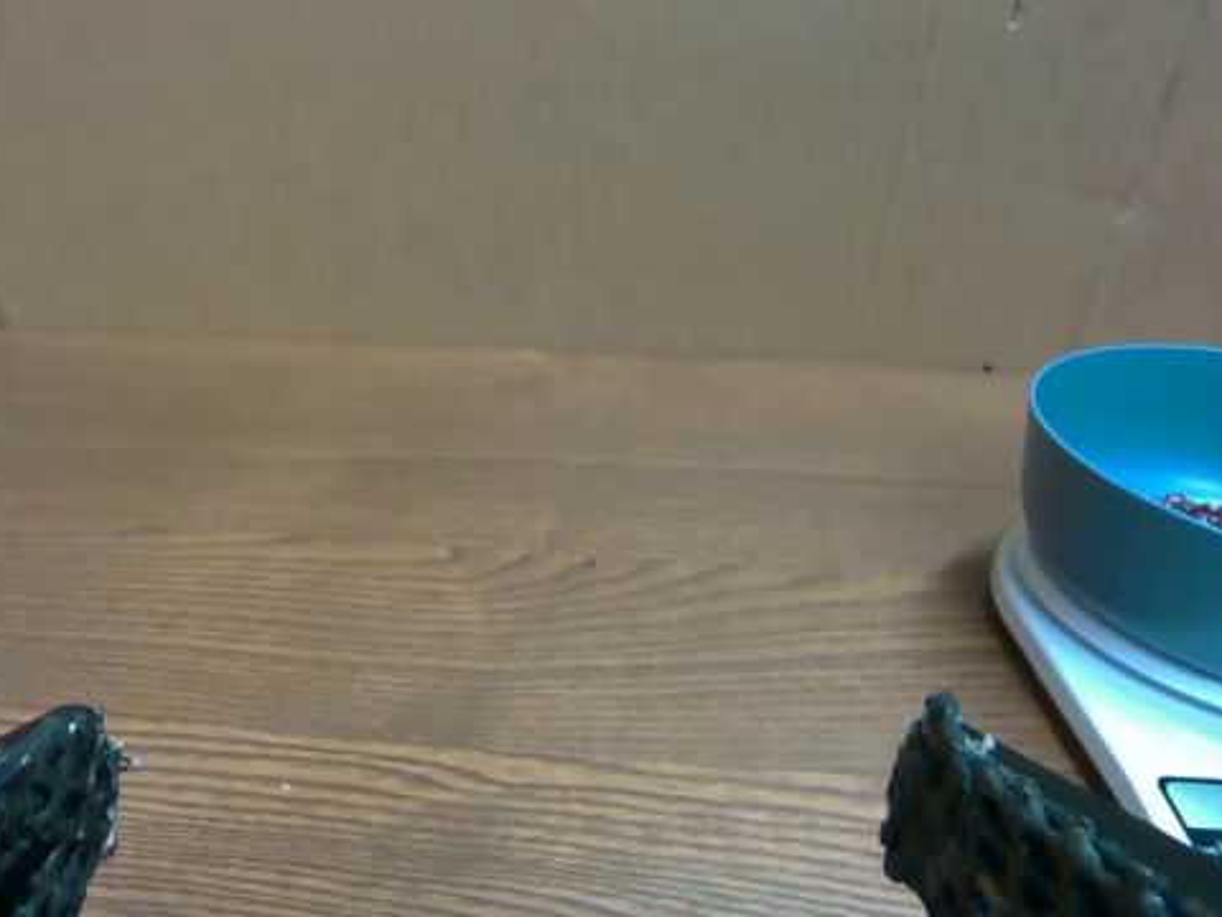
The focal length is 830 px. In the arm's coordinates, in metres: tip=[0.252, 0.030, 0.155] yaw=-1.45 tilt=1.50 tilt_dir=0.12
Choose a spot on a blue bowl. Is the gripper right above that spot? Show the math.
Blue bowl: pixel (1195, 421)
Going straight down, the gripper lands: below the image
Error right in the image: about 0.298 m
Error up in the image: about 0.254 m
Image right, in the arm's axes = (cos(yaw), sin(yaw)) = (cos(-1.45), sin(-1.45)) = (0.121, -0.993)
Image up, in the arm's axes = (-sin(yaw), cos(yaw)) = (0.993, 0.121)
Move = error right * image right + error up * image up = 0.298 * (0.121, -0.993) + 0.254 * (0.993, 0.121) = (0.288, -0.265) m
Goal = tip + move = (0.252, 0.030) + (0.288, -0.265) = (0.540, -0.235) m
Distance to move = sqrt(0.288^2 + (-0.265)^2) = 0.391 m
Lined up (within 0.02 m)? 0.391 >= 0.02, so no
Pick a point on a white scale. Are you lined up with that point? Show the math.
White scale: pixel (1207, 752)
Going straight down, the gripper lands: below the image
Error right in the image: about 0.229 m
Error up in the image: about 0.120 m
Image right, in the arm's axes = (cos(yaw), sin(yaw)) = (cos(-1.45), sin(-1.45)) = (0.121, -0.993)
Image up, in the arm's axes = (-sin(yaw), cos(yaw)) = (0.993, 0.121)
Move = error right * image right + error up * image up = 0.229 * (0.121, -0.993) + 0.120 * (0.993, 0.121) = (0.147, -0.213) m
Goal = tip + move = (0.252, 0.030) + (0.147, -0.213) = (0.399, -0.183) m
Distance to move = sqrt(0.147^2 + (-0.213)^2) = 0.259 m
Lined up (within 0.02 m)? 0.259 >= 0.02, so no
